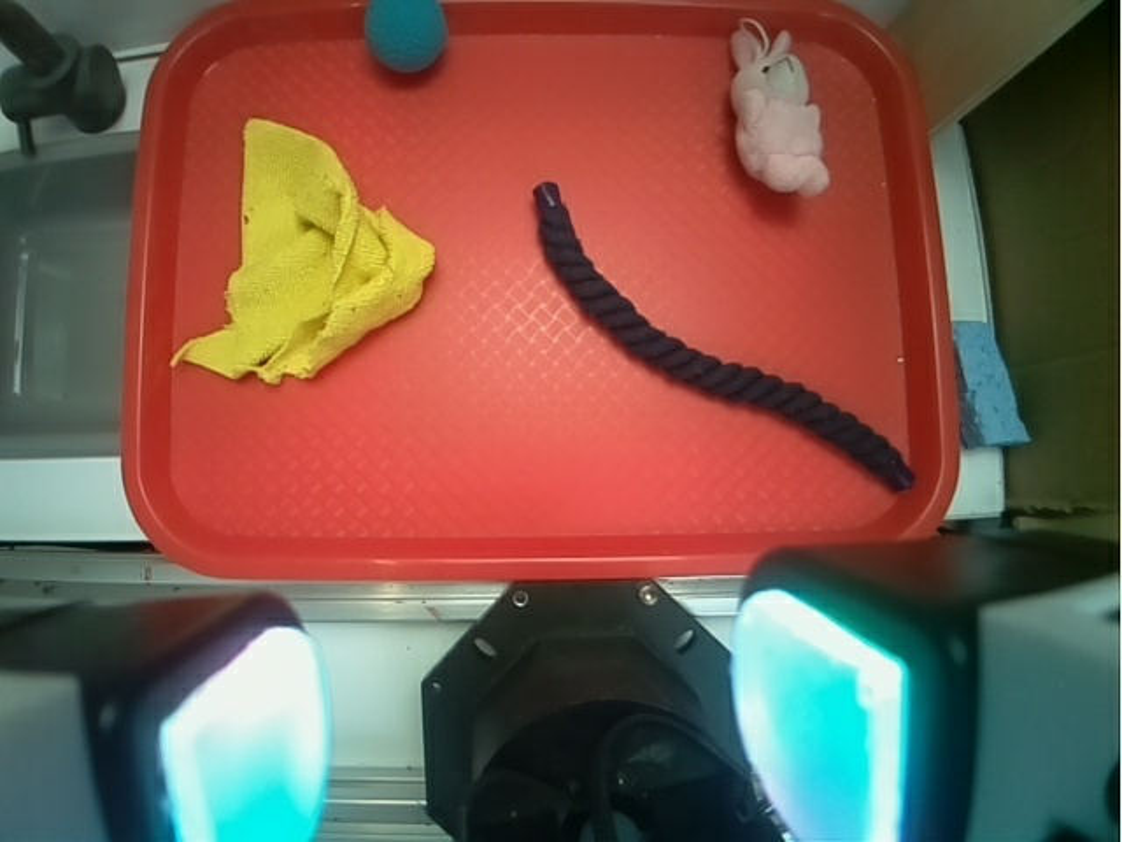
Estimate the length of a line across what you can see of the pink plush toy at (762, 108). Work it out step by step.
Physical span ~ 3.9 cm
Edge pixels: (734, 113), (812, 102)
Span in pixels = sqrt((812 - 734)**2 + (113 - 102)**2) = 79 px
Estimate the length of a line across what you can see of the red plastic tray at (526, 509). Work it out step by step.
Physical span ~ 41.4 cm
Edge pixels: (130, 290), (945, 290)
Span in pixels = 945 - 130 = 815 px
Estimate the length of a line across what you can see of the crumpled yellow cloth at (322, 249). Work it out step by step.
Physical span ~ 10.6 cm
Edge pixels: (281, 381), (347, 172)
Span in pixels = sqrt((347 - 281)**2 + (381 - 172)**2) = 219 px
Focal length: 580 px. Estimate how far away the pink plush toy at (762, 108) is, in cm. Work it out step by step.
Distance from the camera = focal length * physical span / span in pixels = 580 * 3.9 / 79 = 28.6 cm
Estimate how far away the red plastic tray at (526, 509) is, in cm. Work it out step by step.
Distance from the camera = focal length * physical span / span in pixels = 580 * 41.4 / 815 = 29.5 cm
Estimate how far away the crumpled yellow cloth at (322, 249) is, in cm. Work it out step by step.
Distance from the camera = focal length * physical span / span in pixels = 580 * 10.6 / 219 = 28.1 cm
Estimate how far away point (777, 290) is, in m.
0.294
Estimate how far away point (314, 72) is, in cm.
29.7
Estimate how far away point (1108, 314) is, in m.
0.231
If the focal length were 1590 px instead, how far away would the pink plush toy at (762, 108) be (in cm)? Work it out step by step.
Distance from the camera = focal length * physical span / span in pixels = 1590 * 3.9 / 79 = 78.5 cm
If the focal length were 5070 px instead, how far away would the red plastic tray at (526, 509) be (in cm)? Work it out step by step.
Distance from the camera = focal length * physical span / span in pixels = 5070 * 41.4 / 815 = 257.5 cm
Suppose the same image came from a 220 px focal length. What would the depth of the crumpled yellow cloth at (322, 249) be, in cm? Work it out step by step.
Distance from the camera = focal length * physical span / span in pixels = 220 * 10.6 / 219 = 10.6 cm
